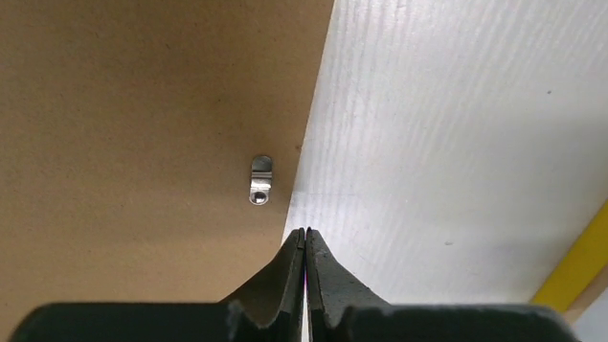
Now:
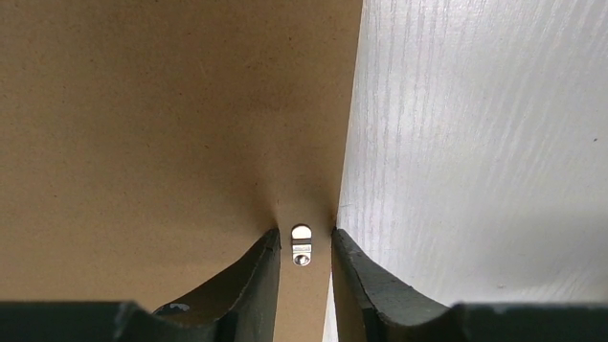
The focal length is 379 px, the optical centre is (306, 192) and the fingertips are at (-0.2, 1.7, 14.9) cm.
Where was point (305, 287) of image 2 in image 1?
[258, 231]
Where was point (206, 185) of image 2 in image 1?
[162, 95]
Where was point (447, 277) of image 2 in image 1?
[401, 229]
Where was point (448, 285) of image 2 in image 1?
[401, 239]
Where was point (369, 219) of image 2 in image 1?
[332, 157]
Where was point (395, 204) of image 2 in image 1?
[360, 143]
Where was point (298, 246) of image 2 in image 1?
[257, 180]
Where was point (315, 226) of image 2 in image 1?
[277, 160]
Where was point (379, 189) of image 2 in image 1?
[347, 122]
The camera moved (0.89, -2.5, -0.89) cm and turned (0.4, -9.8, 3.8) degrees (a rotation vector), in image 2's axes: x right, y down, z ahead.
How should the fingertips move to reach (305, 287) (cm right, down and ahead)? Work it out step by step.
Same point in image 1: (258, 231)
Lens distortion: small
With the camera's turn undone = (258, 231) rotated by (-0.4, 9.8, -3.8) degrees = (326, 234)
Parallax in y = 234 - 287 = -53 px
Pixels from centre = 234 - 192 = 42 px
Depth = (focal length * move down - pixels from centre * move ahead) / parallax = (379 * (-2.5) - 42 * (-0.89)) / (-53) = (-947.5 - (-37.38)) / (-53) = -910.12 / (-53) = 17.2 cm
Right of the camera = (x - centre x) * depth / focal length = (305 - 306) * 17.2 / 379 = 0.0 cm
Down from the camera = (y - centre y) * depth / focal length = (287 - 192) * 17.2 / 379 = 4.3 cm
Offset = (right, down, depth) - fingertips = (0.0, 4.3, 17.2) - (-0.2, 1.7, 14.9) = (0.2, 2.6, 2.3) cm
Would closing now pinch that exact spot? no
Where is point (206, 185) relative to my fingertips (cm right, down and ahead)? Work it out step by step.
Same point in image 1: (162, 95)
Lens distortion: small
With the camera's turn undone = (162, 95) rotated by (-0.4, 9.8, -3.8) degrees = (227, 110)
Parallax in y = 110 - 185 = -75 px
Pixels from centre = 110 - 192 = -82 px
Depth = (focal length * move down - pixels from centre * move ahead) / parallax = (379 * (-2.5) - (-82) * (-0.89)) / (-75) = (-947.5 - 72.98) / (-75) = -1020.48 / (-75) = 13.6 cm
Right of the camera = (x - centre x) * depth / focal length = (206 - 306) * 13.6 / 379 = -3.6 cm
Down from the camera = (y - centre y) * depth / focal length = (185 - 192) * 13.6 / 379 = -0.3 cm
Offset = (right, down, depth) - fingertips = (-3.6, -0.3, 13.6) - (-0.2, 1.7, 14.9) = (-3.4, -2.0, -1.3) cm
Would closing now pinch that exact spot? no
